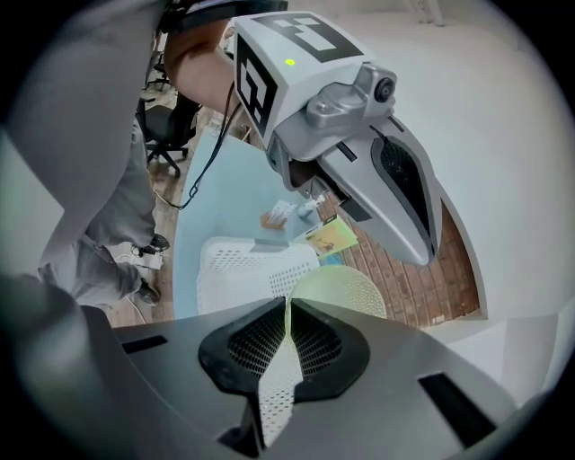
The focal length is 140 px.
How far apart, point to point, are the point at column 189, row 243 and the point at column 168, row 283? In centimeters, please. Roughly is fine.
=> It comes to 78 centimeters.
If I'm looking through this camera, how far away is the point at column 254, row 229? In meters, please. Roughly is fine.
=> Somewhere near 0.51 meters.
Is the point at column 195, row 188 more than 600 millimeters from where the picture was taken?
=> No.
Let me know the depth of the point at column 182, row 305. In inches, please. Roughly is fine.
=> The depth is 10 inches.
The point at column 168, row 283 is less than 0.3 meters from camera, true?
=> No.
